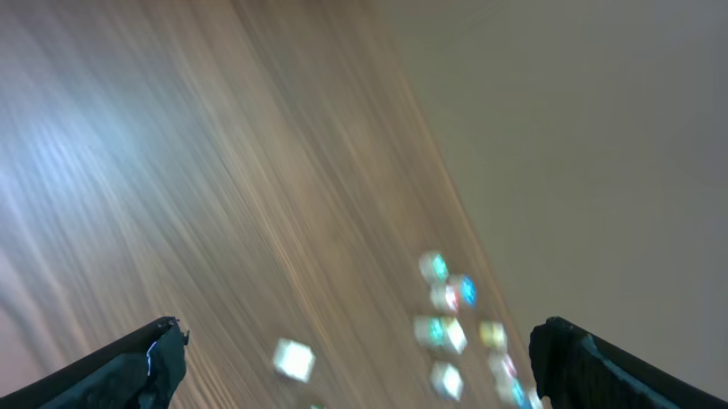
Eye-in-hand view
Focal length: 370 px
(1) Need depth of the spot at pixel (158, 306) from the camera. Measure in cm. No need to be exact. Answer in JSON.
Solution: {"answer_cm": 37}
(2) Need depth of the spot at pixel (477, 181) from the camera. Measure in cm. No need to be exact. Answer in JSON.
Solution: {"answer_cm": 66}
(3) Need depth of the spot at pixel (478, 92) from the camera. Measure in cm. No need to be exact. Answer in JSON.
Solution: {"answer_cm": 59}
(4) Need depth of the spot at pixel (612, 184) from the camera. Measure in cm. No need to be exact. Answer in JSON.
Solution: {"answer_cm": 51}
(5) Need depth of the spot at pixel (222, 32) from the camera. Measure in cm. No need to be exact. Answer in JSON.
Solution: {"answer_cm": 47}
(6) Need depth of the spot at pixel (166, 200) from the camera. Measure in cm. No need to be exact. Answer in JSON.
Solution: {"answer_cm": 39}
